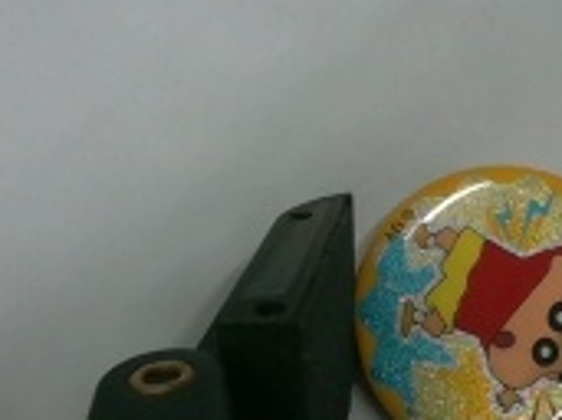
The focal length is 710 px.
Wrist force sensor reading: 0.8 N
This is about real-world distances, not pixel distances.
From the spot at [175, 234], how far is the spot at [501, 375]? Tell me briefly. Somewhere around 5.8cm.
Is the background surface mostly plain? Yes, it's plain grey
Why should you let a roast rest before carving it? Resting lets the juices settle back into the meat, so it stays moist when cut.
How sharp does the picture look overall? Soft and slightly blurry
The round yellow glitter badge at [504, 316] is how far from the camera? Tell me briefly. Maybe 8.6cm.
distance from camera to the spot at [175, 234]? Tell me briefly. The spot at [175, 234] sits about 12.0cm away.
Quick check: how far is the spot at [14, 293] from the round yellow glitter badge at [504, 316]? Tell me briefly. 7.7cm
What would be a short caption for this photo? Glittery cartoon badge beside a dark gripper
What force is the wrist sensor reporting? 0.8 N
